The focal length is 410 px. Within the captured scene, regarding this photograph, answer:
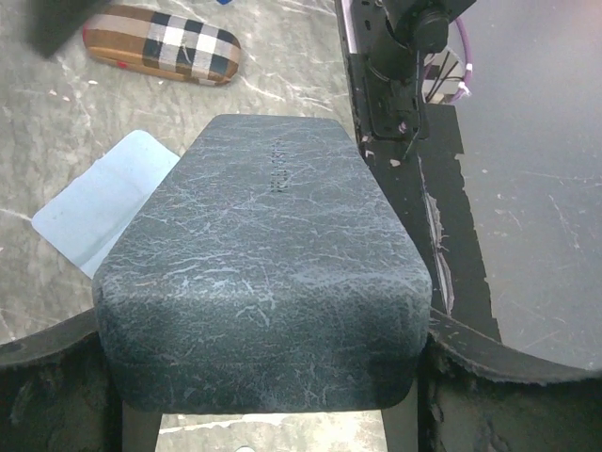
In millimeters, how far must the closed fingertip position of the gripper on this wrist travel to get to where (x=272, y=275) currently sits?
76

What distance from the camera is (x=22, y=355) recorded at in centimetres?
6.9

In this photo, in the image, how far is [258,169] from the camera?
12.8 centimetres

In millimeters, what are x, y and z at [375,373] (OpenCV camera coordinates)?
(15, 29, 80)

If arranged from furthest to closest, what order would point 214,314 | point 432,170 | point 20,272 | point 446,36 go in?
point 432,170 > point 446,36 > point 20,272 > point 214,314

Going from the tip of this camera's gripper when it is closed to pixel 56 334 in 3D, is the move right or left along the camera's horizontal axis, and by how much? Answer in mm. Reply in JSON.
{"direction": "left", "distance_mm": 42}

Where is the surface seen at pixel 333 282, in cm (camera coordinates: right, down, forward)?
(0.6, 1.0, 7.4)

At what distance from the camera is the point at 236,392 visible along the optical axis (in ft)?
0.26

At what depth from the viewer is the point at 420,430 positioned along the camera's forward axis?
0.08 metres

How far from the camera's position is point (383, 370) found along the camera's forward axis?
8.0cm

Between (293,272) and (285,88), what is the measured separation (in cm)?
42.0

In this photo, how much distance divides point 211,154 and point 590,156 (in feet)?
1.83

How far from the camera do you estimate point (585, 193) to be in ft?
1.65

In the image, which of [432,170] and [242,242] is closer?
[242,242]

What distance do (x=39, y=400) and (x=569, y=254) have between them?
536 mm

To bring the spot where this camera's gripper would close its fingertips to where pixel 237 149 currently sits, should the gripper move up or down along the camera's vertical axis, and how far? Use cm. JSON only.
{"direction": "up", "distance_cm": 4.6}

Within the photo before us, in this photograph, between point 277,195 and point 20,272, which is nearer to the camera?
point 277,195

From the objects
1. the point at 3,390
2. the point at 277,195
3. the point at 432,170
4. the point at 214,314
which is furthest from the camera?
the point at 432,170

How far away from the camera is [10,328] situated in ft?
1.09

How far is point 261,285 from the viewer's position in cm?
7.2

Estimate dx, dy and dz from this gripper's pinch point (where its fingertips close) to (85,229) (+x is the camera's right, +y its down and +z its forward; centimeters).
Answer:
(-19.0, -1.5, 21.9)

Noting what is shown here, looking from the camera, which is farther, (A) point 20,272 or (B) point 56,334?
(A) point 20,272

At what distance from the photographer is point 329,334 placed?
7.6cm

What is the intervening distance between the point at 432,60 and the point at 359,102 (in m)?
0.10

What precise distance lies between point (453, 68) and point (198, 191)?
0.48 m

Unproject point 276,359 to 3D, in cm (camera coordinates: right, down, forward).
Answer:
(-0.5, 2.5, 7.7)

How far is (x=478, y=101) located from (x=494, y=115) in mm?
26
